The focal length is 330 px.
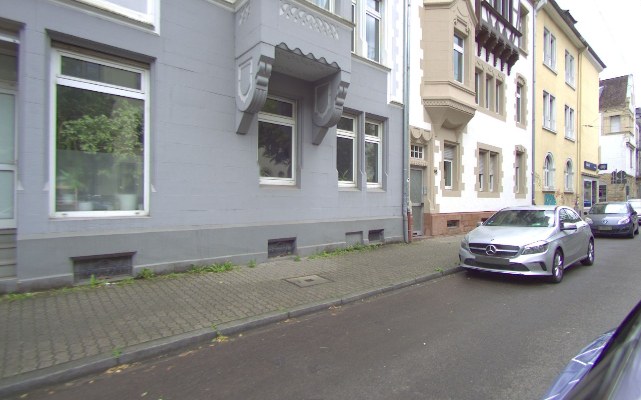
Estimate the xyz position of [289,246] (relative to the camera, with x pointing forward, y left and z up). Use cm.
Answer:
(759, 60, -110)

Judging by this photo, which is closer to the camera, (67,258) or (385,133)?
(67,258)

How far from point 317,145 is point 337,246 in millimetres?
2480

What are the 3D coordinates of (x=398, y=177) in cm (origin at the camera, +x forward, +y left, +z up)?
(1019, -253, 55)

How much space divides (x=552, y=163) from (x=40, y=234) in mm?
24358

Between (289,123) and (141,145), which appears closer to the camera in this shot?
(141,145)

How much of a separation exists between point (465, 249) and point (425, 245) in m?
2.90

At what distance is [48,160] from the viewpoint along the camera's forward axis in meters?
4.94

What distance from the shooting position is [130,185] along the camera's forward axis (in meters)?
5.75

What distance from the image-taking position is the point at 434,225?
37.4 feet

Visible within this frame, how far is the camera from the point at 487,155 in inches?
569

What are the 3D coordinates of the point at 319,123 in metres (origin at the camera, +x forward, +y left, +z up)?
(7.73, -0.07, 1.63)

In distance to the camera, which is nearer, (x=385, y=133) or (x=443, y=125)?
(x=385, y=133)

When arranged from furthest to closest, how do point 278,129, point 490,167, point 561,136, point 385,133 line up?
point 561,136 > point 490,167 > point 385,133 > point 278,129

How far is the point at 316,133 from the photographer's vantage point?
7.84m

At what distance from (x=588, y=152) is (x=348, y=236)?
84.2 feet

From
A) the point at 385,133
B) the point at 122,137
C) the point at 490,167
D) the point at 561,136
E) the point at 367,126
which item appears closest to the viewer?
the point at 122,137

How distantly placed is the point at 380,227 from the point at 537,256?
163 inches

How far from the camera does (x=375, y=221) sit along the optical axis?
30.7 ft

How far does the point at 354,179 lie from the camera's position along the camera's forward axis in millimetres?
9318

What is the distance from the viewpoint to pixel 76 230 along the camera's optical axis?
5.01m

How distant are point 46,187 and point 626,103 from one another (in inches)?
2033

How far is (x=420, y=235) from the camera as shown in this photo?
36.9 feet
